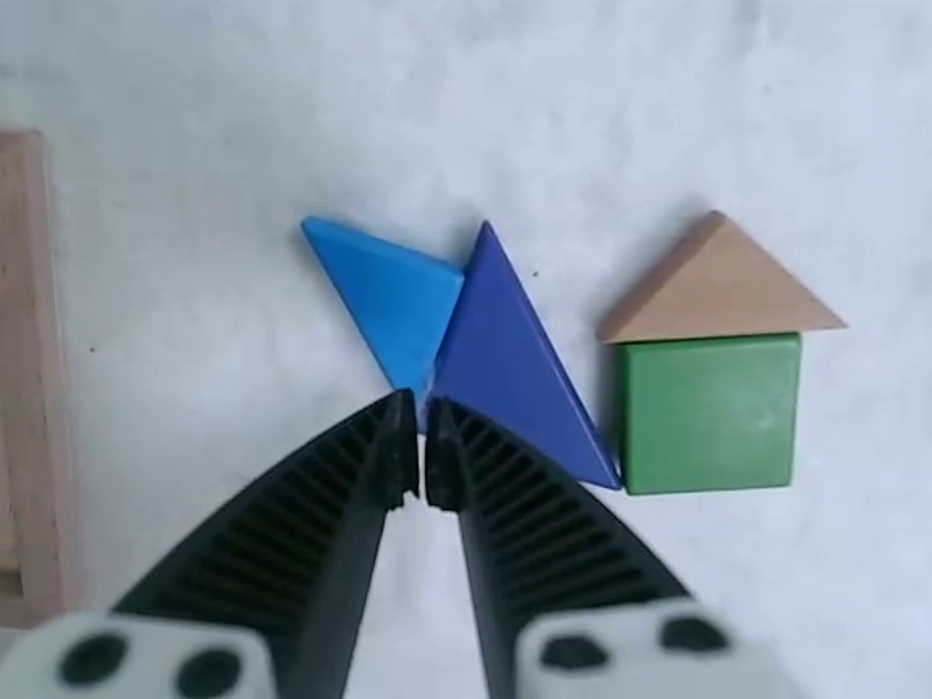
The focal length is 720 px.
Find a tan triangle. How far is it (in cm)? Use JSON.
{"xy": [717, 287], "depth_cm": 14.2}
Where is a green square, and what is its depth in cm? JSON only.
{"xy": [710, 405], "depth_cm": 14.9}
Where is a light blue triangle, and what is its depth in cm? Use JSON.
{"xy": [398, 292], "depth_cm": 14.3}
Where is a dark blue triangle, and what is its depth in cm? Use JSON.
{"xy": [498, 368], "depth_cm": 14.7}
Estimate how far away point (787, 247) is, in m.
0.146
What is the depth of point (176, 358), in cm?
16.0
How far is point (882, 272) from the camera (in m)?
0.147
